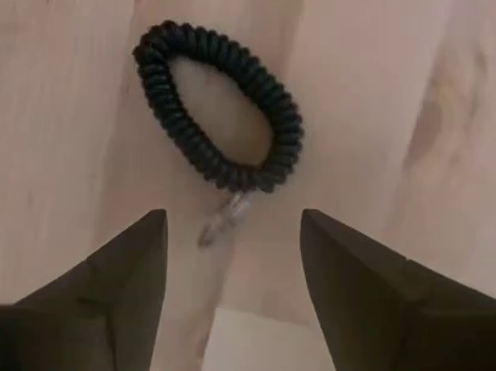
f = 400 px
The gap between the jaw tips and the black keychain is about 1.5 in.
